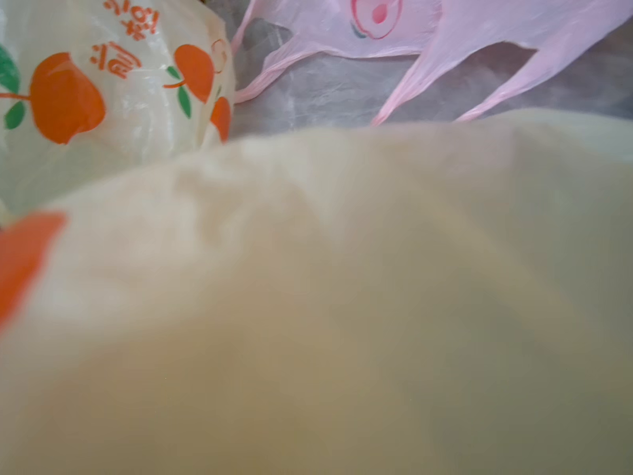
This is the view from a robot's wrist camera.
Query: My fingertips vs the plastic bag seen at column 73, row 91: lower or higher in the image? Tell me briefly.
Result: In the image, the fingertips appear lower than the plastic bag seen at column 73, row 91.
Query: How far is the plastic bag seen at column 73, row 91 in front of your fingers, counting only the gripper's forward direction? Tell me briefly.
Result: Approx. 136 mm.
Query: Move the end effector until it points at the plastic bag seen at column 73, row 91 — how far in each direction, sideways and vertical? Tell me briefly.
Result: Slide 157 mm left and 89 mm up.
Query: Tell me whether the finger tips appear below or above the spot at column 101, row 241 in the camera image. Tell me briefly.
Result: In the camera image, the finger tips are below the spot at column 101, row 241.
